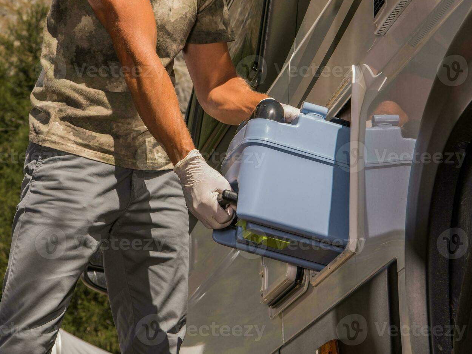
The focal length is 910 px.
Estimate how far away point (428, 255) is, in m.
1.29
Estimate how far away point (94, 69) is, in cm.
166.1
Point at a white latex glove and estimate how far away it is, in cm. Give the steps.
Position in the image: (203, 190)
Edges: (187, 153), (221, 227)
Size in the image = √((221 − 187)² + (227 − 153)²) = 81 px
Actual size ≈ 14.0 cm
Depth = focal length × actual size ÷ size in the image = 910 × 14.0 ÷ 81 = 157.3 cm
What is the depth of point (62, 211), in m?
1.59
